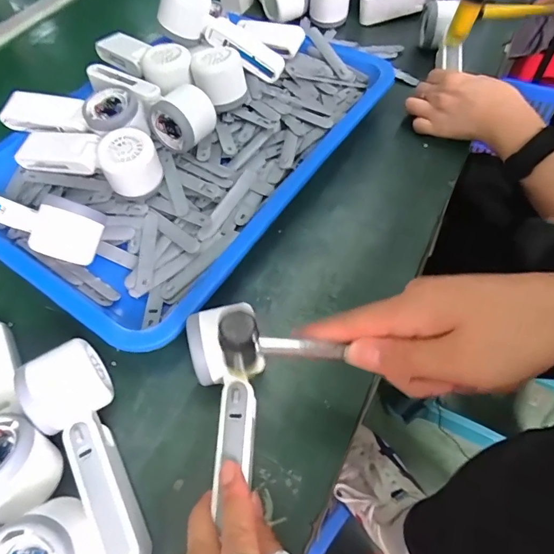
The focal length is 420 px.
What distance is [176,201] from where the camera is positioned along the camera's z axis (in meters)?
0.439

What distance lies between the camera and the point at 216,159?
0.477 metres

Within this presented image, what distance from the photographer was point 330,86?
1.742ft

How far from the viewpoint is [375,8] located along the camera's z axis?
633 mm

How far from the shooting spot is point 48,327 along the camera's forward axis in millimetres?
386

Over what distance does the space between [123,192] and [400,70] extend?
1.318ft

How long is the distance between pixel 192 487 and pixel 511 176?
1.411 feet

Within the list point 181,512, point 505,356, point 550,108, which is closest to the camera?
point 505,356

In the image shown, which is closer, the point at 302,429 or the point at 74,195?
the point at 302,429

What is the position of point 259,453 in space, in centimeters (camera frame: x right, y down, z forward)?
(-1.4, 13.5, 32.1)

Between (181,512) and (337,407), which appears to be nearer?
(181,512)

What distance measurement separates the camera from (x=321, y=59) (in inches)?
21.93

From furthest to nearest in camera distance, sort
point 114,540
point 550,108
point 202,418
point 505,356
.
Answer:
point 550,108 > point 202,418 > point 114,540 > point 505,356

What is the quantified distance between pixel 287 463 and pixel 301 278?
0.546 ft

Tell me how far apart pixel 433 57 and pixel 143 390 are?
22.40 inches

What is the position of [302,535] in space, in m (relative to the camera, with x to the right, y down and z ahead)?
(0.017, 0.178, 0.290)

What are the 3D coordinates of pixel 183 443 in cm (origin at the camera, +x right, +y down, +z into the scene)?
(-7.3, 13.1, 32.6)

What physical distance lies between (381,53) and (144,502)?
61.8cm

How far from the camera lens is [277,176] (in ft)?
1.461

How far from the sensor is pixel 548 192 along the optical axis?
0.437 metres

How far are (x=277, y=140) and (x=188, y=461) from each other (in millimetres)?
354

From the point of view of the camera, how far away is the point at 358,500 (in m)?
0.536

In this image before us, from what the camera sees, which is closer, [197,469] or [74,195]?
[197,469]
